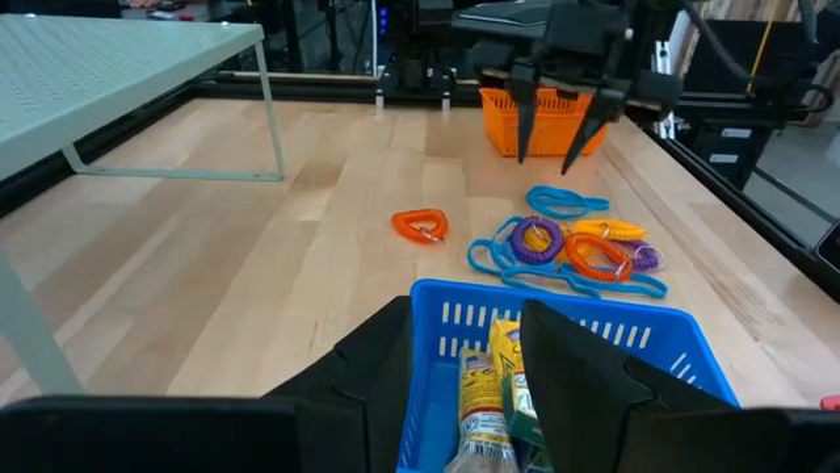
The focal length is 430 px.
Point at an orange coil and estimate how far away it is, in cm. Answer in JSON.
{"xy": [579, 238], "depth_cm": 36.2}
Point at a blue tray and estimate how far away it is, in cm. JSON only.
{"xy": [456, 308], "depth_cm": 24.8}
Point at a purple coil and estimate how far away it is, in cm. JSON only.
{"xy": [532, 256], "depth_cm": 34.9}
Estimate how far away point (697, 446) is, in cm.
4.7
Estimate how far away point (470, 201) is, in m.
0.432
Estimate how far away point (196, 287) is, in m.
0.333
